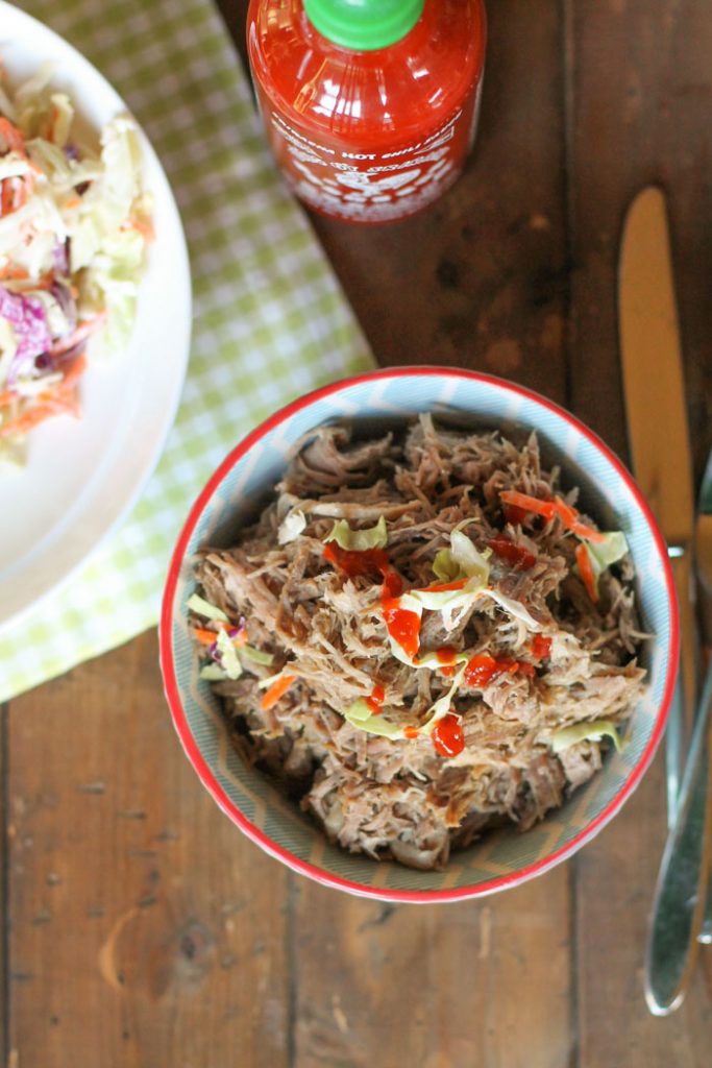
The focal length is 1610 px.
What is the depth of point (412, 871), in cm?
45.1
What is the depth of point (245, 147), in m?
0.494
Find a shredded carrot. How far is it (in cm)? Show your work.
Pixel: (551, 512)
Edges: (502, 490), (605, 536)
Size in the image = sqrt((605 - 502)**2 + (536 - 490)**2) = 113 px
Physical size ~ 3.0 cm
Distance = focal length * physical size / size in the image = 1610 * 3.0 / 113 = 42.7 cm
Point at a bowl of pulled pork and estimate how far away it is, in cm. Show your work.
Pixel: (420, 636)
Edges: (408, 897), (434, 367)
Size in the image = sqrt((434 - 408)**2 + (897 - 367)**2) = 531 px
Physical size ~ 14.6 cm
Distance = focal length * physical size / size in the image = 1610 * 14.6 / 531 = 44.3 cm
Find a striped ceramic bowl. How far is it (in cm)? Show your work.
Pixel: (259, 483)
Edges: (378, 897), (459, 371)
Size in the image = sqrt((459 - 378)**2 + (897 - 371)**2) = 532 px
Physical size ~ 14.6 cm
Distance = focal length * physical size / size in the image = 1610 * 14.6 / 532 = 44.2 cm
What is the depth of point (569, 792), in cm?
45.8
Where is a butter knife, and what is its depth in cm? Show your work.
Pixel: (661, 432)
Edges: (645, 191), (671, 821)
Size in the image = sqrt((671 - 645)**2 + (821 - 191)**2) = 631 px
Physical size ~ 19.4 cm
Distance = focal length * physical size / size in the image = 1610 * 19.4 / 631 = 49.5 cm
